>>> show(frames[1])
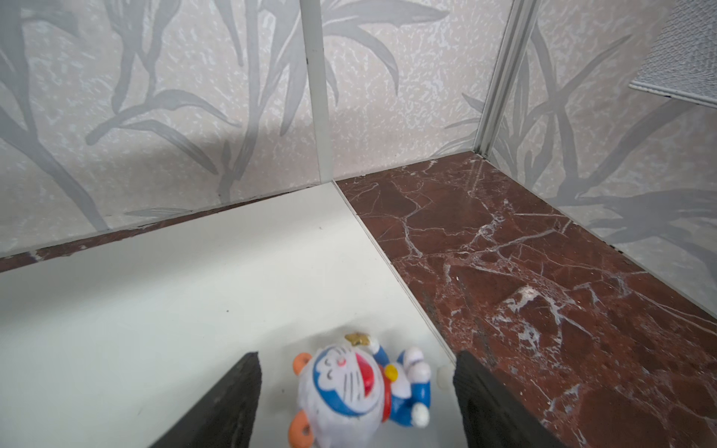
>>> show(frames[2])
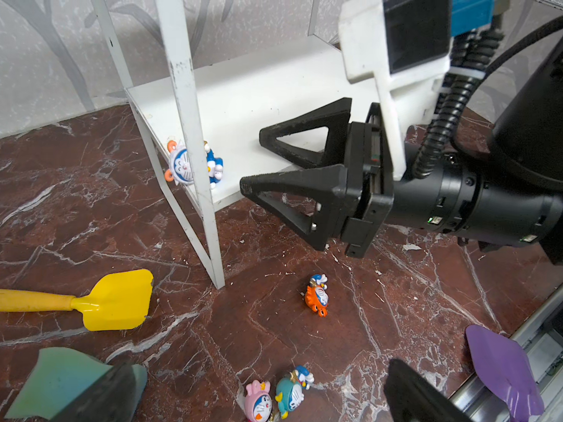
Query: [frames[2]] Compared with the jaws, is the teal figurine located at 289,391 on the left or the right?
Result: Right.
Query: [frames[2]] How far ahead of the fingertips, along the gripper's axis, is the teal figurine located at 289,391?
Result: Roughly 10.7 centimeters.
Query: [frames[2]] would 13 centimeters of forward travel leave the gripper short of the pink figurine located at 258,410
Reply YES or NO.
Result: NO.
